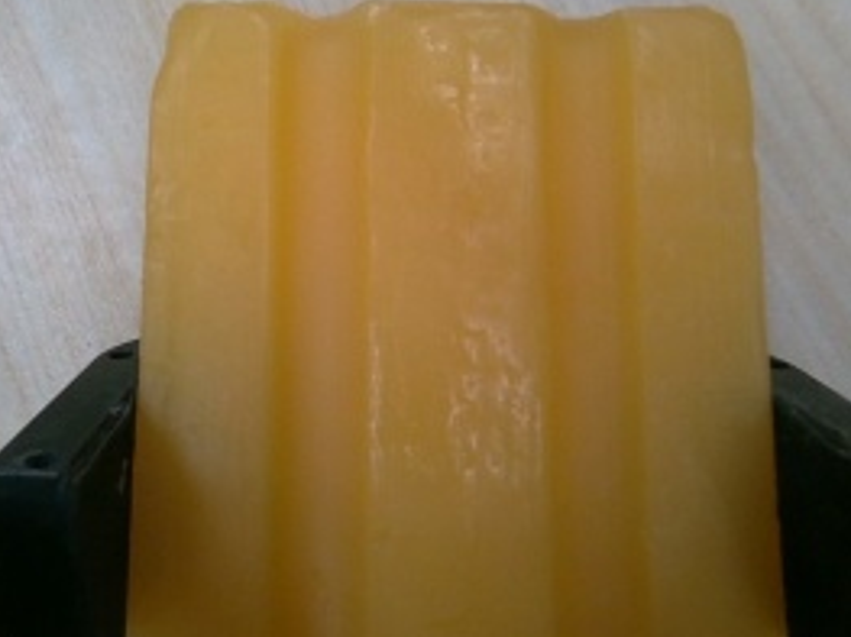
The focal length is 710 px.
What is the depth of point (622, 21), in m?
0.087
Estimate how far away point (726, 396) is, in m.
0.071
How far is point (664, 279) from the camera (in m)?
0.075
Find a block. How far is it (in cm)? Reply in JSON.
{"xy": [451, 260], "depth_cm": 6.8}
